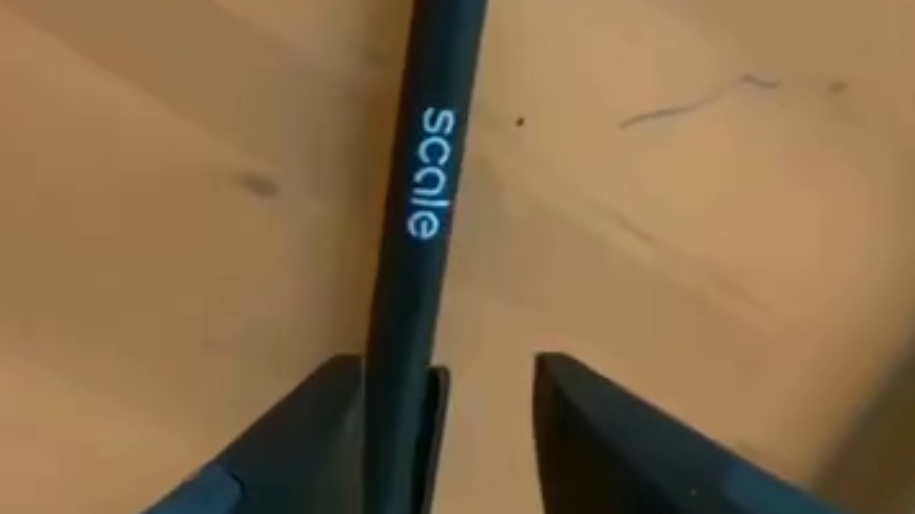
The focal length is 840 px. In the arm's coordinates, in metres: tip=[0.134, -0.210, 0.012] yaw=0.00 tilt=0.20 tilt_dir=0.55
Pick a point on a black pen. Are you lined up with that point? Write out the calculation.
Black pen: pixel (430, 168)
Where the gripper would land: (430, 345)
Gap right in the picture ≈ -0.001 m
Gap up in the picture ≈ 0.027 m
Picture right, in the arm's axes = (cos(yaw), sin(yaw)) = (cos(0.00), sin(0.00)) = (1.000, 0.000)
Picture up, in the arm's axes = (-sin(yaw), cos(yaw)) = (0.000, 1.000)
Move = gap right * picture right + gap up * picture up = -0.001 * (1.000, 0.000) + 0.027 * (0.000, 1.000) = (-0.001, 0.027) m
Target = tip + move = (0.134, -0.210) + (-0.001, 0.027) = (0.133, -0.183) m
Length of the move = sqrt((-0.001)^2 + 0.027^2) = 0.027 m
Lined up (within 0.02 m)? 0.027 >= 0.02, so no
